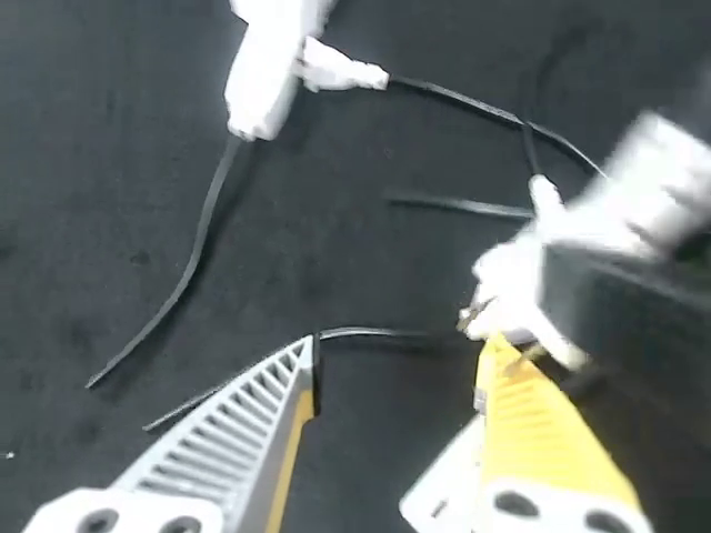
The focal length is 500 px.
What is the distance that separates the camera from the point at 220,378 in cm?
21.0

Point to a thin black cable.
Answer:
(378, 331)

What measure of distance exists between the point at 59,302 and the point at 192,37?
0.544 ft

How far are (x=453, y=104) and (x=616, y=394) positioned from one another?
157mm

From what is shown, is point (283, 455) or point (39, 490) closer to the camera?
point (283, 455)

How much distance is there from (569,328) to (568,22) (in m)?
0.253

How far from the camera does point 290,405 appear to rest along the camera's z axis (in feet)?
0.339

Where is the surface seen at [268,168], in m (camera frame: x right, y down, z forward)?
(-0.038, -0.046, 0.253)

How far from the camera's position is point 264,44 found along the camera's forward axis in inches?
10.10

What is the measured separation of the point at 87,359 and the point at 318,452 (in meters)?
0.106

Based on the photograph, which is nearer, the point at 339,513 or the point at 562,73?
the point at 339,513

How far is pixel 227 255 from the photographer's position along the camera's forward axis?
9.18 inches

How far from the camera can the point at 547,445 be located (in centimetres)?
8.9

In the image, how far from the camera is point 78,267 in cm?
23.4

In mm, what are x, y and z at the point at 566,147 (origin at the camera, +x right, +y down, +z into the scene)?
(111, -57, 253)

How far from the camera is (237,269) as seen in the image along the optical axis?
0.230m

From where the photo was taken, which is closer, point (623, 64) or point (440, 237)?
point (440, 237)

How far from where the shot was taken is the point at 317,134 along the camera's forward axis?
26.0 cm
